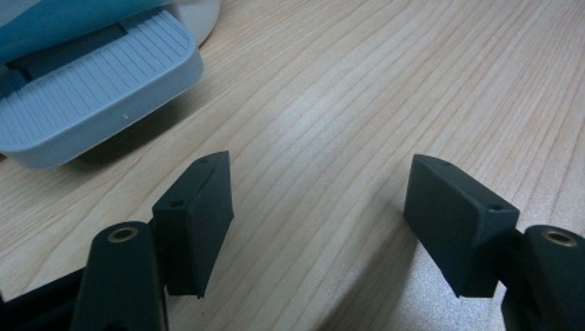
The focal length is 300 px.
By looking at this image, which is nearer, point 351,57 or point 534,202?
point 534,202

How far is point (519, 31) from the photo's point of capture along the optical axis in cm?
15.5

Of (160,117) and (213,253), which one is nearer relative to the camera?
(213,253)

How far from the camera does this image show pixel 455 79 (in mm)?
137

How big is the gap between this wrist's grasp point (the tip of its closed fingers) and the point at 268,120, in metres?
0.034

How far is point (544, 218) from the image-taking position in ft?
0.347

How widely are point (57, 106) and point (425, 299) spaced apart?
127 mm

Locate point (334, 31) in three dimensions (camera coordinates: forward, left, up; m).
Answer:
(0.151, -0.022, 0.068)

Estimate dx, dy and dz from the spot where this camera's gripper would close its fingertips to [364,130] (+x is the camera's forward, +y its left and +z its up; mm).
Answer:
(10, -20, 21)

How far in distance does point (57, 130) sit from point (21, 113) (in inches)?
0.60

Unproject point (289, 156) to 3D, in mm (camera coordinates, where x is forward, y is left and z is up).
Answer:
(116, 1, 3)

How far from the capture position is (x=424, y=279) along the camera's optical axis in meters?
0.095

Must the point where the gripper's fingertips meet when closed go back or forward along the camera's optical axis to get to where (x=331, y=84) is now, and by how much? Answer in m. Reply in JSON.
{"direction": "forward", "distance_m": 0.021}

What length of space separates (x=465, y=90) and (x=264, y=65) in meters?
0.092

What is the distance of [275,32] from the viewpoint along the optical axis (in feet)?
0.492

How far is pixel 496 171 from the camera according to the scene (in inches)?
4.50

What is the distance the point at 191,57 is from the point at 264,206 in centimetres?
5.6

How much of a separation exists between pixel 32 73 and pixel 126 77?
33 mm

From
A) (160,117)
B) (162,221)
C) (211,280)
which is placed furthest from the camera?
(160,117)

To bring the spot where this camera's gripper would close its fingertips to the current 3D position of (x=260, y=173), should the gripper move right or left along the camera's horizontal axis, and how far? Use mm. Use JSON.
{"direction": "left", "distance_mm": 22}

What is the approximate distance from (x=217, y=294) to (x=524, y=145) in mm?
130

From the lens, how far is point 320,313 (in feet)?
0.296

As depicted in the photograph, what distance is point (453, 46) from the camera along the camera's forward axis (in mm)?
148

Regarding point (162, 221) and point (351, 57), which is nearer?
point (162, 221)

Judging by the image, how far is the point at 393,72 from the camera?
0.454 ft

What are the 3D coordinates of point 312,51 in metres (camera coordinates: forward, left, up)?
(0.144, -0.010, 0.055)

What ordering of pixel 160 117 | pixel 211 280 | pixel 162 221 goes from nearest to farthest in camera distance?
1. pixel 162 221
2. pixel 211 280
3. pixel 160 117
